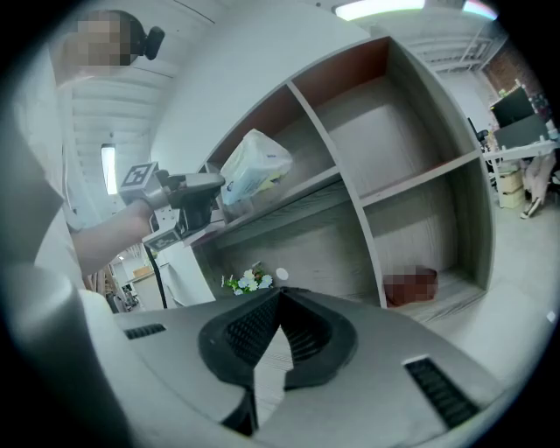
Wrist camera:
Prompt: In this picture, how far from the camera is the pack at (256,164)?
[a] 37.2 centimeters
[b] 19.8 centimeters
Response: [b] 19.8 centimeters

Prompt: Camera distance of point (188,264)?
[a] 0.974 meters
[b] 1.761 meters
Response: [a] 0.974 meters

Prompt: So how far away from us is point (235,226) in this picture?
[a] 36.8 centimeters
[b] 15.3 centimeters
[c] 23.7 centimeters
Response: [a] 36.8 centimeters

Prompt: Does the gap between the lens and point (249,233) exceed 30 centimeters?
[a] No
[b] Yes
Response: [b] Yes

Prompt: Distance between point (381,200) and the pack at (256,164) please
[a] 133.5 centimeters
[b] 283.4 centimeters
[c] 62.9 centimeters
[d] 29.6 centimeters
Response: [d] 29.6 centimeters

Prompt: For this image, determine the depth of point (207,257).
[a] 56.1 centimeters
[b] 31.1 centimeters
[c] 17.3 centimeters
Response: [a] 56.1 centimeters

